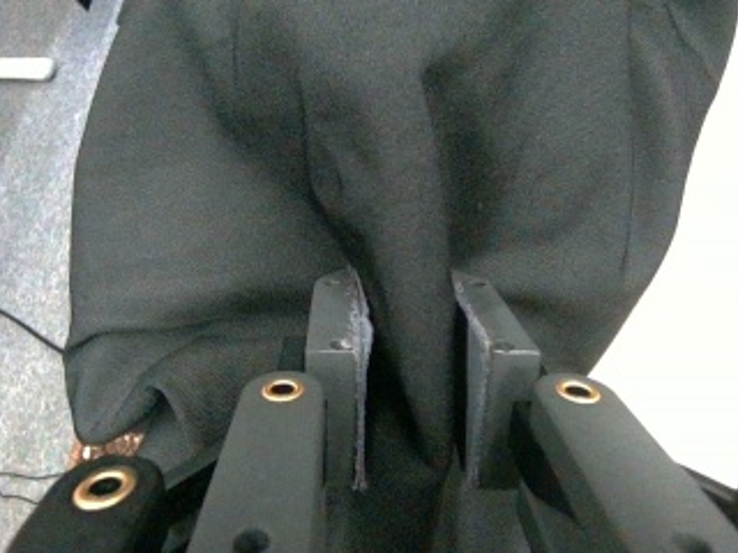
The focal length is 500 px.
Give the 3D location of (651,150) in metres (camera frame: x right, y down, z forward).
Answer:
(0.067, -0.030, 0.120)

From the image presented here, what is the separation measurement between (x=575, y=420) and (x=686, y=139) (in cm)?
9.5

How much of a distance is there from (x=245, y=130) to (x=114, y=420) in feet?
0.211

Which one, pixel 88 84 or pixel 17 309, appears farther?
pixel 88 84

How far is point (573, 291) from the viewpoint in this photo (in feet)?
0.359

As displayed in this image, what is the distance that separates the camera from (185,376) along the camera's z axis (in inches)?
3.74

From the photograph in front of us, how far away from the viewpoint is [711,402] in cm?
35.6

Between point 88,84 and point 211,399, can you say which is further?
point 88,84

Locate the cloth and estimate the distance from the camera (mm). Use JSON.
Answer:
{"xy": [374, 148], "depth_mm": 85}

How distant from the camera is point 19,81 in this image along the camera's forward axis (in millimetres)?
1597

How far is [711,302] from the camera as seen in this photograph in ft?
1.226

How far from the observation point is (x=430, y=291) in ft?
0.294

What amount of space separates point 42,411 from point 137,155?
138.0 centimetres

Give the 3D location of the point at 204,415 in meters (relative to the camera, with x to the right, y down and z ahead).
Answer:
(-0.031, 0.026, 0.092)

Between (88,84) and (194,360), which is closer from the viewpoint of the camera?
(194,360)

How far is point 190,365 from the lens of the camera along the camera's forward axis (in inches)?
3.78

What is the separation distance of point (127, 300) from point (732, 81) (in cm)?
49.6

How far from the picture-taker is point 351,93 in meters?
0.083
